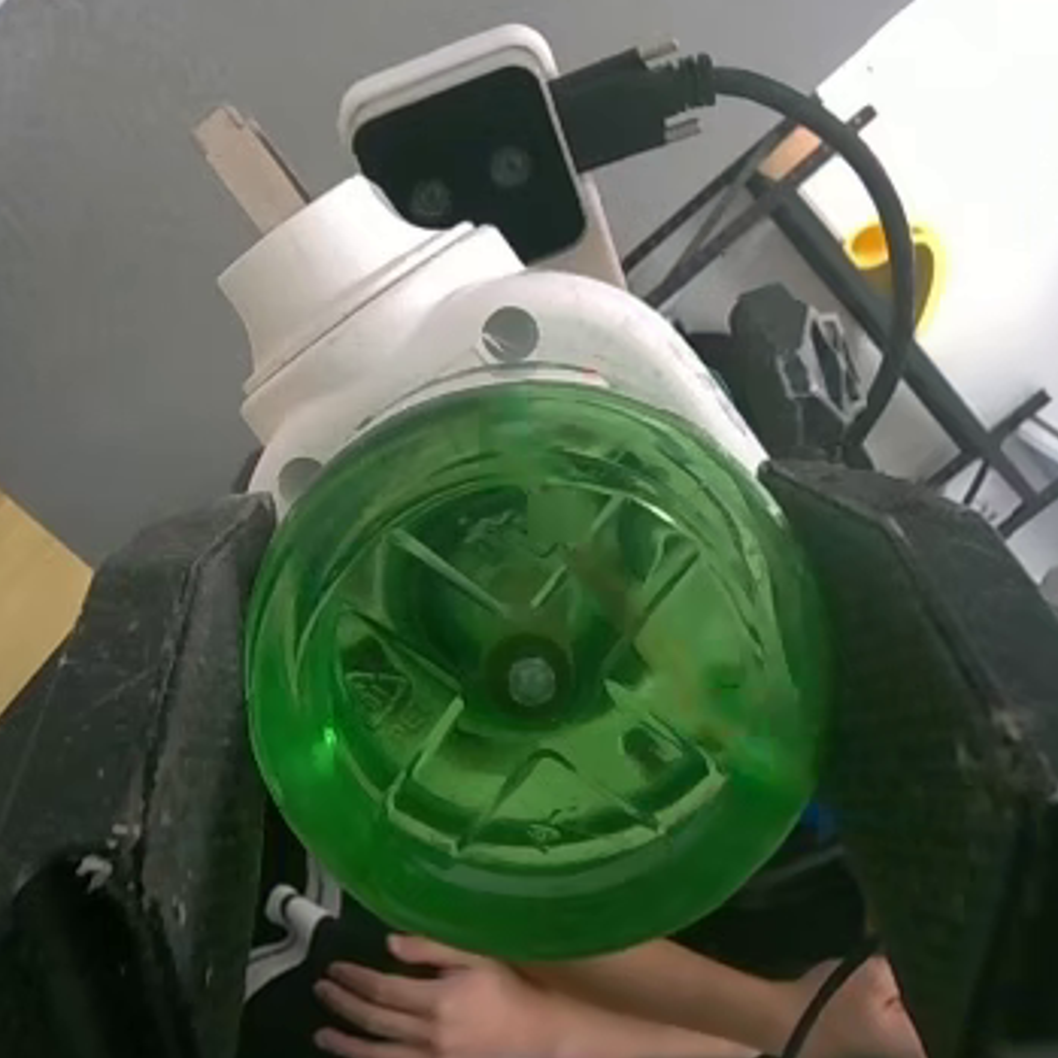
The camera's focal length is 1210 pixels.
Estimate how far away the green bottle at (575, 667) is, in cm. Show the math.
Real size ~ 4.1 cm
Edge pixels: (251, 684), (826, 654)
Size in pixels = sqrt((826 - 251)**2 + (684 - 654)**2) = 576 px
Distance from the camera = focal length * real size / size in pixels = 1210 * 4.1 / 576 = 8.6 cm
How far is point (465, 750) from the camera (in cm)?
8.8
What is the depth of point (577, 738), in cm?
8.8
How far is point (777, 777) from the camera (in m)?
0.08
